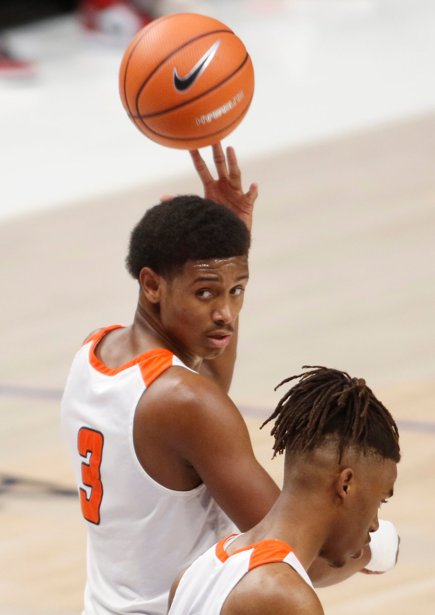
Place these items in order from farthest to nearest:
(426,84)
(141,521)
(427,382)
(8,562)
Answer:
(426,84)
(427,382)
(8,562)
(141,521)

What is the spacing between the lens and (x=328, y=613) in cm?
755

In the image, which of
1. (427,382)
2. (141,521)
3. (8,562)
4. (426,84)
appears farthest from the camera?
(426,84)

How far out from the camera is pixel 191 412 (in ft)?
14.2

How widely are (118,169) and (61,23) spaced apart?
7538 mm

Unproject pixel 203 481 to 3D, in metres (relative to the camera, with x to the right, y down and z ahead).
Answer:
(-0.04, 0.43, 4.54)

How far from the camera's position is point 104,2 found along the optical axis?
22875 millimetres

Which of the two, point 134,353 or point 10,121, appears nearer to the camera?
point 134,353

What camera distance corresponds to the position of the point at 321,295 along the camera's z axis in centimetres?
1287

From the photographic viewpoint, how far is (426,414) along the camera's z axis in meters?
10.0

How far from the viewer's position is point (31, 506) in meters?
9.29

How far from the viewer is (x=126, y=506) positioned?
15.2 ft

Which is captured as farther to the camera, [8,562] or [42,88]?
[42,88]

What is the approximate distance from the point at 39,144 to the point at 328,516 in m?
15.3

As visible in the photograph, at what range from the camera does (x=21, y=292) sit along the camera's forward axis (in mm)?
14000

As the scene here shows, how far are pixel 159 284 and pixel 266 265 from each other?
9012mm

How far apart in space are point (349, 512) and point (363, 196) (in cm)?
1185

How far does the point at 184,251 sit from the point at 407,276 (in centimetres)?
852

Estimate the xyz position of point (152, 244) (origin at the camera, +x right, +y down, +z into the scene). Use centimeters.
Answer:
(-18, -17, 490)

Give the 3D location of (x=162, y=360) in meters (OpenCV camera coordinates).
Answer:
(-0.14, 0.13, 4.59)

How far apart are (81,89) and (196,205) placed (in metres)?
16.3

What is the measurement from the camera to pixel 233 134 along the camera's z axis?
1862 centimetres

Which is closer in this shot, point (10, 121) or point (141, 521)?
point (141, 521)
